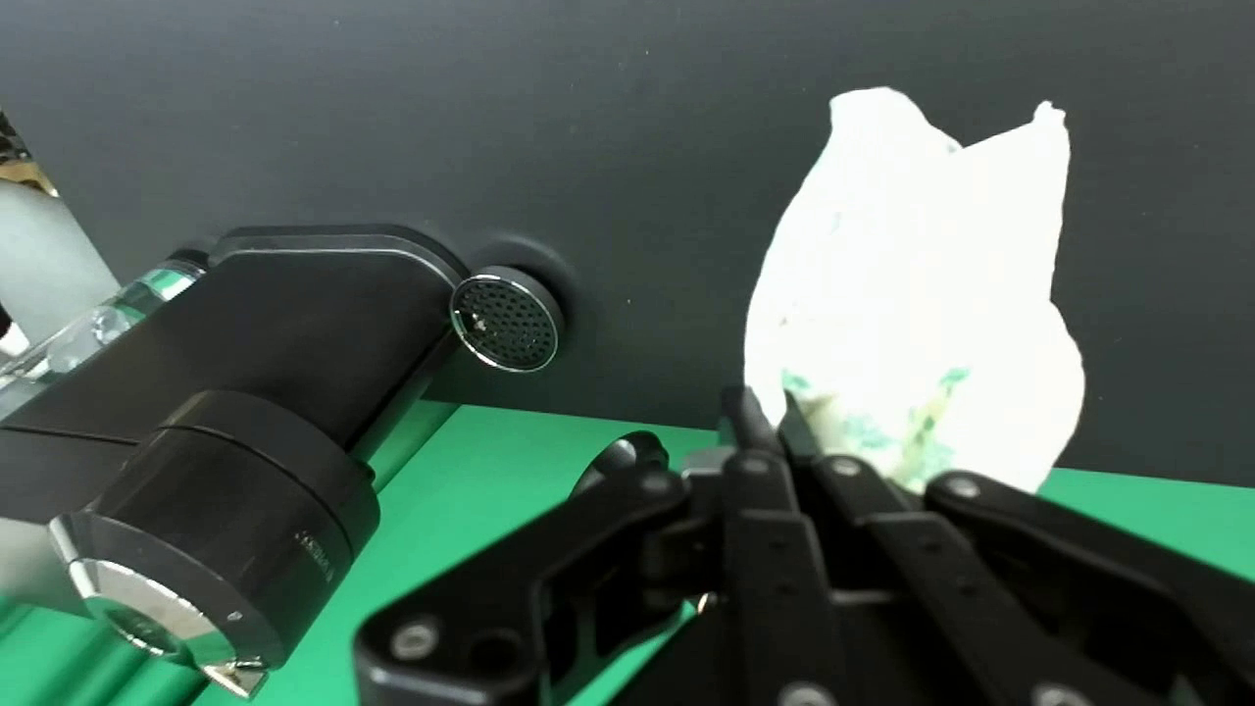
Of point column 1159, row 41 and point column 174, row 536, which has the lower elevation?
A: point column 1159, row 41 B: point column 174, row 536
A
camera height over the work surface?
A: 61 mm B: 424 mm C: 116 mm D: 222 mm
B
